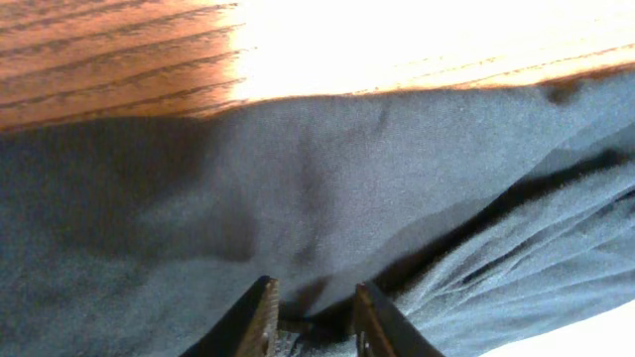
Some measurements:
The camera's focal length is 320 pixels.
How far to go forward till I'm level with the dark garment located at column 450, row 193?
4.4cm

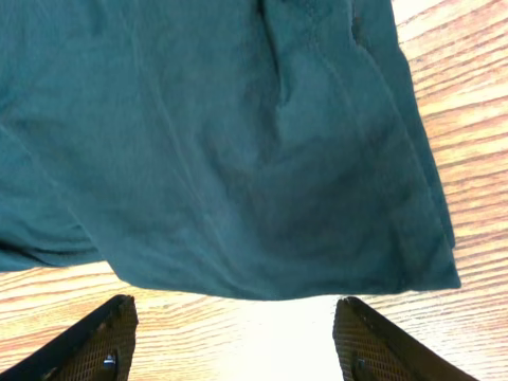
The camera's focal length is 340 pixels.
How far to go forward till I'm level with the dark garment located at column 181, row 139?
12.7cm

